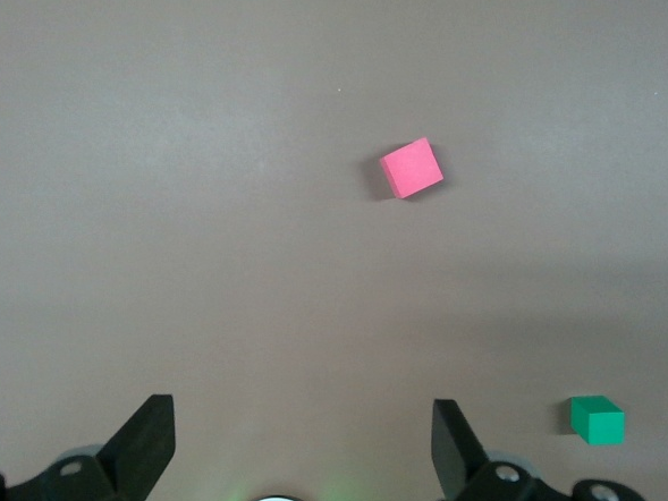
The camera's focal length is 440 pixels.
Q1. Tell me the distance from the camera to the surface at <449, 476>. Tell me briefly.
A1. Depth: 5 inches.

Q2. Tell me the distance from the camera to the surface at <15, 463>. Tell me briefly.
A2. Depth: 28 inches.

Q3. Tell me the distance from the camera to the surface at <349, 190>. Tell me briefly.
A3. Depth: 25 inches.

Q4. Tell me the distance from the camera to the surface at <134, 167>. Tell me briefly.
A4. Depth: 25 inches.

Q5. Tell me the distance from the camera to the surface at <495, 342>. Tell me briefly.
A5. Depth: 26 inches.

Q6. Tell me the distance from the camera to the surface at <24, 417>. Tell me briefly.
A6. Depth: 27 inches.

